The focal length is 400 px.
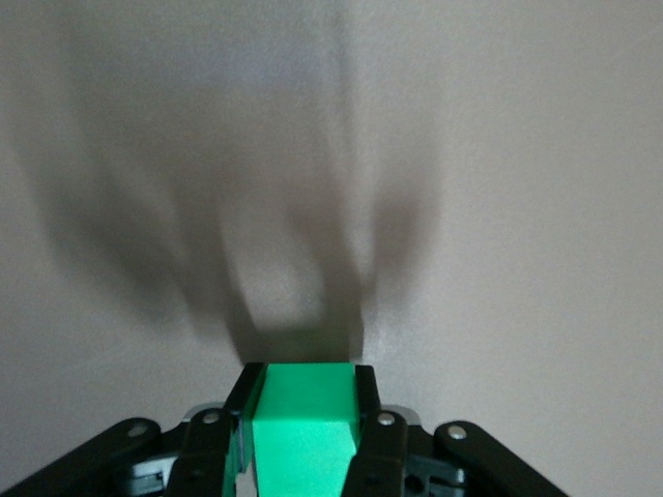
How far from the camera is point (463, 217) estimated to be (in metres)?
0.149

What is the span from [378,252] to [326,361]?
5.4 cm

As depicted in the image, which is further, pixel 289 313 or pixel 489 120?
pixel 289 313

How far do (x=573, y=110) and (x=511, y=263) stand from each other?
0.058 meters

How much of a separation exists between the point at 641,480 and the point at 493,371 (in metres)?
0.113

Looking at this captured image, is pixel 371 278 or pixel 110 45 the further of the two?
pixel 371 278

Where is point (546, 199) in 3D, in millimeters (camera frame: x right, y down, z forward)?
(78, -20, 147)

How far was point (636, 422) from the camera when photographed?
190 millimetres

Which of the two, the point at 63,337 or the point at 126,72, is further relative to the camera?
the point at 63,337

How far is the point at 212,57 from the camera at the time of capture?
126 millimetres

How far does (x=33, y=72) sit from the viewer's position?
125mm

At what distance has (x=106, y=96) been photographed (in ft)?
0.422

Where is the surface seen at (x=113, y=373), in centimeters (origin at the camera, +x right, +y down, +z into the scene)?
(-9.3, 5.1, 16.8)

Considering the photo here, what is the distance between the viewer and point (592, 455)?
197 mm

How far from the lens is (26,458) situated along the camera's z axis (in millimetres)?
183

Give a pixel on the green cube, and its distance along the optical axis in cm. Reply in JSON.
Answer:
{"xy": [306, 436], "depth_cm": 12.4}

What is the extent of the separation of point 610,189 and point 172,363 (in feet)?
0.606

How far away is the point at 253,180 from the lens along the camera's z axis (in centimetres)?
14.1
